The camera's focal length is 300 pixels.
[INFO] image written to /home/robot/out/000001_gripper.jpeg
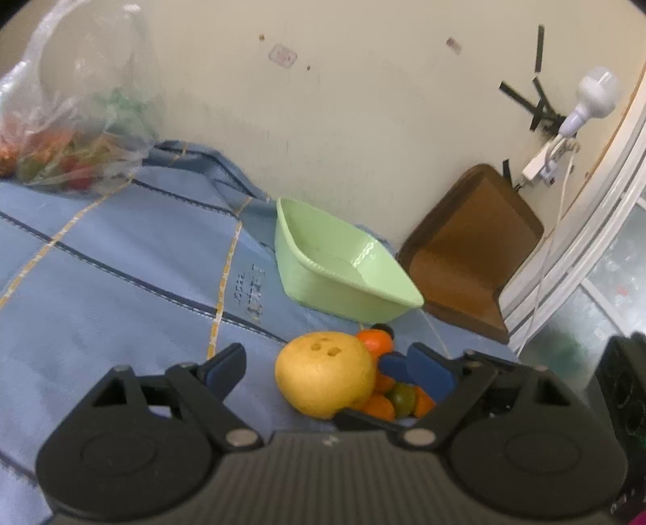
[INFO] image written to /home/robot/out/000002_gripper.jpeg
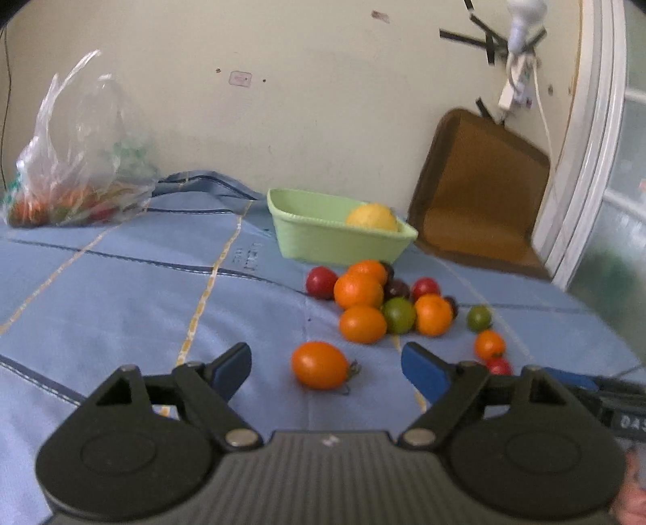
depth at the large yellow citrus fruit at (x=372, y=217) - 34.6 centimeters.
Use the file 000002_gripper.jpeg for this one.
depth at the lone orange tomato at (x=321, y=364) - 16.5 centimeters.
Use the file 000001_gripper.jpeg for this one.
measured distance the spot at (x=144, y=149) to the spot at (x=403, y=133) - 36.4 centimeters.
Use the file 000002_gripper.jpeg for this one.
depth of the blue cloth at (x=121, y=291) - 20.1 centimeters.
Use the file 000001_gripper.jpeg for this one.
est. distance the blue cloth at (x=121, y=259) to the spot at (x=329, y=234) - 27.7 centimeters.
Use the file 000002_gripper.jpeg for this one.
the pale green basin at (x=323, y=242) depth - 30.7 centimeters.
